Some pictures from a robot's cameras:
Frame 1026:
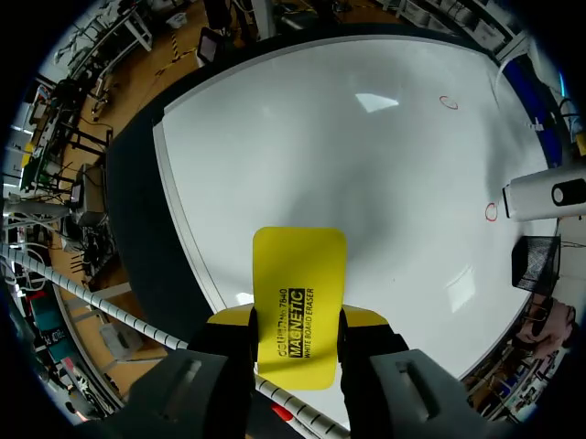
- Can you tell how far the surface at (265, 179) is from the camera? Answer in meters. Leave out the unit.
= 0.172
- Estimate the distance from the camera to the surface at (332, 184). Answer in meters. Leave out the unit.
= 0.170
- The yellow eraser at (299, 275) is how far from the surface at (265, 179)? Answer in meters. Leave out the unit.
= 0.109
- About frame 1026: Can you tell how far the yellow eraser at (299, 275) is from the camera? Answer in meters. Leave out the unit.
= 0.091
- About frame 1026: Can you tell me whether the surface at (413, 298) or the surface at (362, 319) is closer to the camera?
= surface at (362, 319)
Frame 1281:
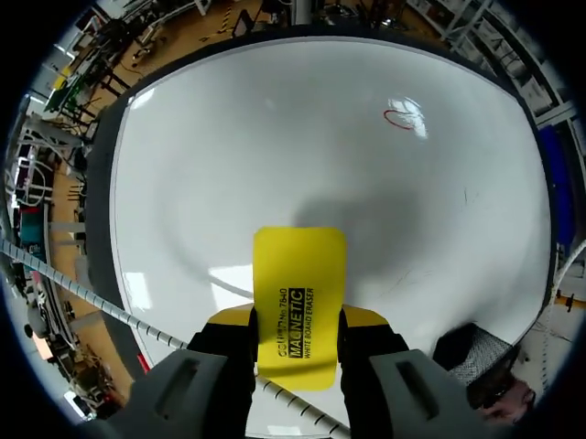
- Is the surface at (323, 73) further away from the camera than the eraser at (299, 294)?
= yes
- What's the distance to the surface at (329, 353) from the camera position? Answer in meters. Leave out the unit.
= 0.085
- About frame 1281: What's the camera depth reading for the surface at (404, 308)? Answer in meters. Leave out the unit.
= 0.156
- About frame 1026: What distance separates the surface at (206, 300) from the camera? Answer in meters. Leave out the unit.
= 0.172
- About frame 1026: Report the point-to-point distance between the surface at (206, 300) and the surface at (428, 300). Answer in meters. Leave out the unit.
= 0.236
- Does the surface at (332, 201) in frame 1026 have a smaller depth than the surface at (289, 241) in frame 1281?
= no
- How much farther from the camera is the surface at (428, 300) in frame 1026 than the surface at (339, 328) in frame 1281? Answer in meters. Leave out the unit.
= 0.077
